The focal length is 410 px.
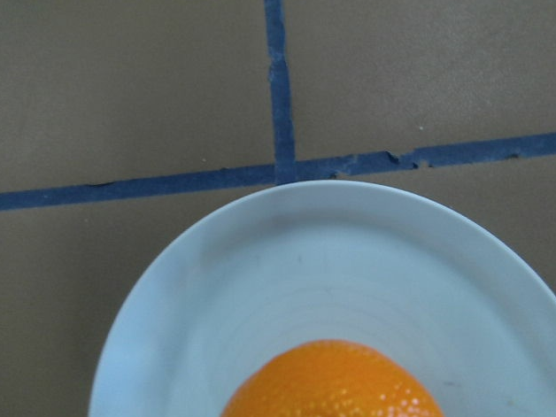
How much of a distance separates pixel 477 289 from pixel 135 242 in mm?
151

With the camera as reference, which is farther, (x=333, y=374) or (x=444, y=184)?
(x=444, y=184)

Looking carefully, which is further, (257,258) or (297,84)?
(297,84)

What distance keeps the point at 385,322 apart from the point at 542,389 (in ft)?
0.19

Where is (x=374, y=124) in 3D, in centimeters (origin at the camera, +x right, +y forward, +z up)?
(4.4, 18.7, 3.9)

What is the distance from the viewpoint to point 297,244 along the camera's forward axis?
0.18 m

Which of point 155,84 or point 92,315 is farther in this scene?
point 155,84

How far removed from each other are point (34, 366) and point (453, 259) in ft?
0.63

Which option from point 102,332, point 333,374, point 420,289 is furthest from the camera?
point 102,332

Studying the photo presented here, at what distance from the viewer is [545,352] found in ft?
0.48

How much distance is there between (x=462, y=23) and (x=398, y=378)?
0.525ft

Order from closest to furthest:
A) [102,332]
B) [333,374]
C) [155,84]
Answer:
[333,374] < [102,332] < [155,84]

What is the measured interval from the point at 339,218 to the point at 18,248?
0.16m

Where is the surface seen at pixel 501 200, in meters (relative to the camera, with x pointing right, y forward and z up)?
(0.093, 0.170, 0.003)

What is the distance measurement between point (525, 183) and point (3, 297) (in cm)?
24.7

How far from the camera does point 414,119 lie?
0.18 m

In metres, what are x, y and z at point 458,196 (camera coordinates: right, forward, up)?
(0.076, 0.173, 0.005)

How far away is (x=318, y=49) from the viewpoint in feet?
0.66

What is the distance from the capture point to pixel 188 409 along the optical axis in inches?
6.74

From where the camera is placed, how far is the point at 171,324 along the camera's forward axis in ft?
0.58

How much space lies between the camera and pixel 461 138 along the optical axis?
7.03 inches

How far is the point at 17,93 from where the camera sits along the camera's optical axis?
23.0 centimetres

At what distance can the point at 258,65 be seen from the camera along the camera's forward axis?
20.6cm
